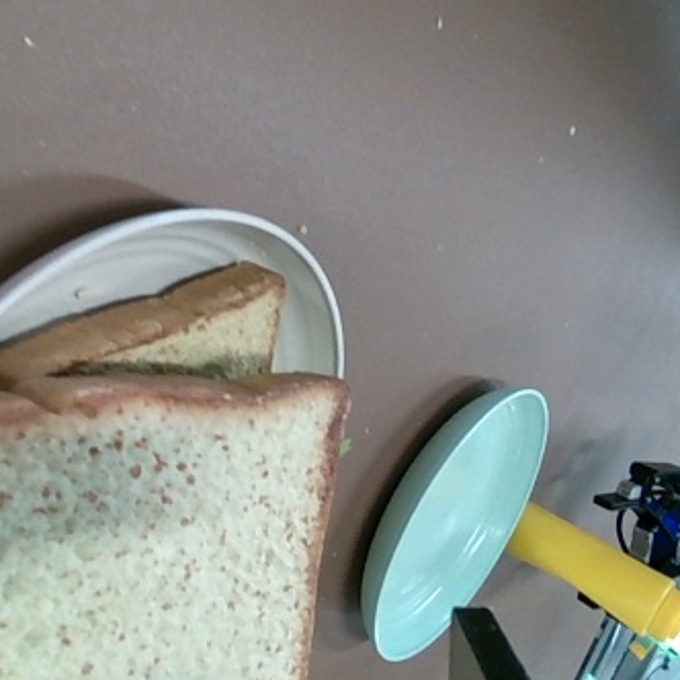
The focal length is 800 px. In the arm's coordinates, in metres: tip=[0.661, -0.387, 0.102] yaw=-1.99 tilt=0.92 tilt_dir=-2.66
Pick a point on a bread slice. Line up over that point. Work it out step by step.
Bread slice: at (128, 525)
Spot straight below the gripper: (53, 480)
Offset right in the image ≈ 0.015 m
Offset up in the image ≈ -0.024 m
Image right, in the arm's axes = (cos(yaw), sin(yaw)) = (cos(-1.99), sin(-1.99)) = (-0.407, -0.913)
Image up, in the arm's axes = (-sin(yaw), cos(yaw)) = (0.913, -0.407)
Move = offset right × image right + offset up × image up = 0.015 × (-0.407, -0.913) + (-0.024) × (0.913, -0.407) = (-0.028, -0.004) m
New position = tip + move = (0.661, -0.387) + (-0.028, -0.004) = (0.633, -0.391) m
Distance to move = √((-0.028)² + (-0.004)²) = 0.028 m
Lined up to begin with (within 0.02 m)? 0.028 ≥ 0.02, so no
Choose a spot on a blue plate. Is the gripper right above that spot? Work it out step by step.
Blue plate: at (451, 519)
Spot straight below the gripper: (53, 480)
Offset right in the image ≈ 0.296 m
Offset up in the image ≈ -0.286 m
Image right, in the arm's axes = (cos(yaw), sin(yaw)) = (cos(-1.99), sin(-1.99)) = (-0.407, -0.913)
Image up, in the arm's axes = (-sin(yaw), cos(yaw)) = (0.913, -0.407)
Move = offset right × image right + offset up × image up = 0.296 × (-0.407, -0.913) + (-0.286) × (0.913, -0.407) = (-0.382, -0.154) m
New position = tip + move = (0.661, -0.387) + (-0.382, -0.154) = (0.279, -0.541) m
Distance to move = √((-0.382)² + (-0.154)²) = 0.412 m
Lined up (within 0.02 m)? 0.412 ≥ 0.02, so no
